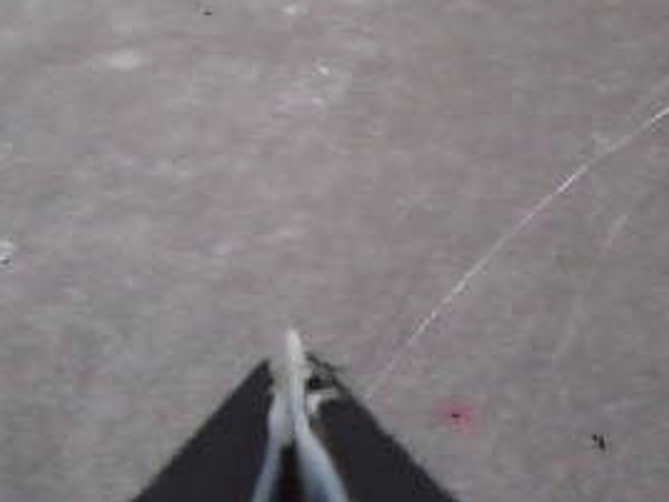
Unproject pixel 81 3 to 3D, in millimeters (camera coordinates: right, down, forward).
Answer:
(-119, -116, 516)

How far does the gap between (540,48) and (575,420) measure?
0.721ft

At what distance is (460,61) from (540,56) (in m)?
0.034

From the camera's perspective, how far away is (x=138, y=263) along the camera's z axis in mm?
356

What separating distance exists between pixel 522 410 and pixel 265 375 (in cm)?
19.2

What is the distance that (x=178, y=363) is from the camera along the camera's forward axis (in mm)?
319

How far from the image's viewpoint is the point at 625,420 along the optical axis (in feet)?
0.990

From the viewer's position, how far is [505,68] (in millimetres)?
462

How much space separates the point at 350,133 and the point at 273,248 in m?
0.078

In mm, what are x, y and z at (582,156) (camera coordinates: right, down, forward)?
(89, -34, 407)

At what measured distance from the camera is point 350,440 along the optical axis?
10.9 cm

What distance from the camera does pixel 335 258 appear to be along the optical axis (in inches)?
14.10

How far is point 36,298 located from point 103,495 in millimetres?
84

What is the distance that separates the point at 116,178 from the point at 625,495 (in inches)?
8.08

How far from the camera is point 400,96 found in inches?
17.45

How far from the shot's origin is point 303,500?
113 millimetres

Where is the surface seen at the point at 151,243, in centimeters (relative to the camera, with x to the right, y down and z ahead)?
(-6.0, -0.2, 36.5)

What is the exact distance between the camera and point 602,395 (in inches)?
12.16
